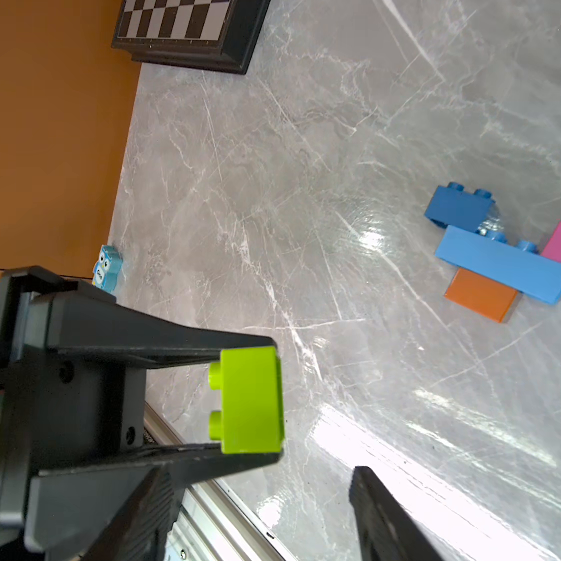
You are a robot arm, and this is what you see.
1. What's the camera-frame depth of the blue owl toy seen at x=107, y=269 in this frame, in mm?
Close to 543 mm.
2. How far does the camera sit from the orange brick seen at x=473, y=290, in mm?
I'd say 196 mm.
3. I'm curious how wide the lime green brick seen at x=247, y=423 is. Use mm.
I'd estimate 20 mm.
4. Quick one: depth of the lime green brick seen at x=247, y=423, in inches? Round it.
4 in.
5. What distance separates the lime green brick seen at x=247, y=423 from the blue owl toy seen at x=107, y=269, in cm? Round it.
It's about 50 cm.
